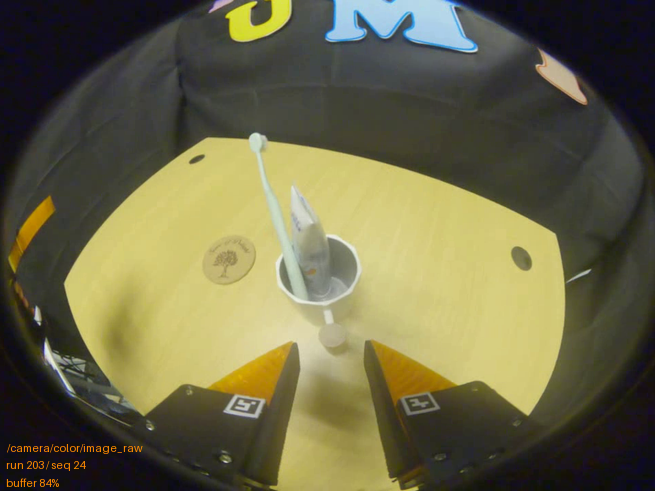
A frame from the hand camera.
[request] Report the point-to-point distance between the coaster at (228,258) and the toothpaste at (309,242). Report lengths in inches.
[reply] 8.3 inches
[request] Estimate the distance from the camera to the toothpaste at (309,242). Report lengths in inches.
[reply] 6.8 inches
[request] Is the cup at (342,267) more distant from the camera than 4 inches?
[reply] yes
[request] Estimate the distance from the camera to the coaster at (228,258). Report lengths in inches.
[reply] 12.8 inches
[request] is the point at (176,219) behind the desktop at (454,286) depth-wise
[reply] yes
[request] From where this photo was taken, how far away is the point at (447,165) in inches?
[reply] 18.4 inches
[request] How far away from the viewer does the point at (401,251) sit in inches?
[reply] 12.8 inches
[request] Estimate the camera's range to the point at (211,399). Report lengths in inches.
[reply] 2.4 inches
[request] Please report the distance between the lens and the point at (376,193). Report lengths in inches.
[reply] 16.6 inches
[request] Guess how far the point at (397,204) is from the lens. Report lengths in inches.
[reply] 15.6 inches
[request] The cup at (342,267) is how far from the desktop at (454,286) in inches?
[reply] 7.0 inches
